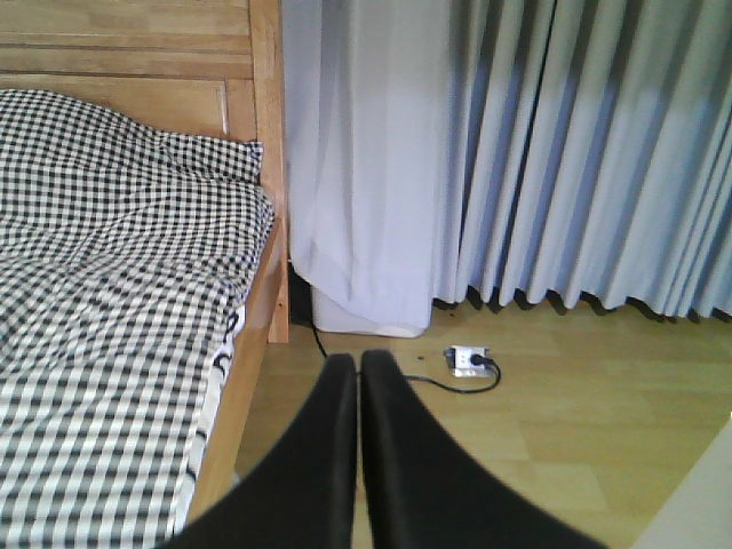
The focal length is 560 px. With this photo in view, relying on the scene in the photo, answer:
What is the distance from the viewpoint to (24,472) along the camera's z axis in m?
0.56

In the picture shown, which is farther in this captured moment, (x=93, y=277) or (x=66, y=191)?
(x=66, y=191)

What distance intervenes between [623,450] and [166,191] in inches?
46.34

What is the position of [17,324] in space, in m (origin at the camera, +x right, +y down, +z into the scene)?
(-0.437, 0.095, 0.744)

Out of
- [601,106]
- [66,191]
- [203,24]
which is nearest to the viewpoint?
[66,191]

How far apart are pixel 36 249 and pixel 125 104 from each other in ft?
1.56

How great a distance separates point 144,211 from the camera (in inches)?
44.41

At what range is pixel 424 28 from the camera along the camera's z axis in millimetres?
1342

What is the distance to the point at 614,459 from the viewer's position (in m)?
1.31

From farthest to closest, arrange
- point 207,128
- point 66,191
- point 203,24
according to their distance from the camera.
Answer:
point 207,128 > point 203,24 > point 66,191

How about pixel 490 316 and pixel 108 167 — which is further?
pixel 490 316

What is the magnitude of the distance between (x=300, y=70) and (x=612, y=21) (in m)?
0.78

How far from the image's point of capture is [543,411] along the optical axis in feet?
4.71

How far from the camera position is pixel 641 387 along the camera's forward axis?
5.016ft

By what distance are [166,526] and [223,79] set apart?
0.99 m

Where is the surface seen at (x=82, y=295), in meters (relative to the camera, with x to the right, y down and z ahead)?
(-0.389, 0.064, 0.821)

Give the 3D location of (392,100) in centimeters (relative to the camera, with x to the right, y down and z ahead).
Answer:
(9.6, -37.3, 140.8)

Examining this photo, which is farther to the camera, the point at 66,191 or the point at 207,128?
the point at 207,128

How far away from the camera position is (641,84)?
1.48 m

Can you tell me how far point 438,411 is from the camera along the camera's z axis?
1420 mm

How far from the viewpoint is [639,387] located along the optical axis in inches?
60.19

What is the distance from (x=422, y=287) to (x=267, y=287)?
0.51 meters

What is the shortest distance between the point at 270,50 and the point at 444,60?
41.6 centimetres
